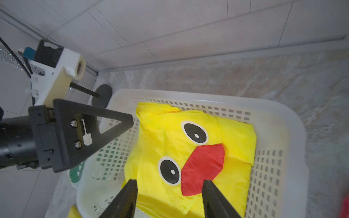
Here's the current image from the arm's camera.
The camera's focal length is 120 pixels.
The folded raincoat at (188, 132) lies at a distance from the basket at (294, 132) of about 15 cm.
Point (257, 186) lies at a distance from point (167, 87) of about 30 cm.
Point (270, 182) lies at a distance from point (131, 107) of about 31 cm.
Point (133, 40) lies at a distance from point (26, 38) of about 45 cm.
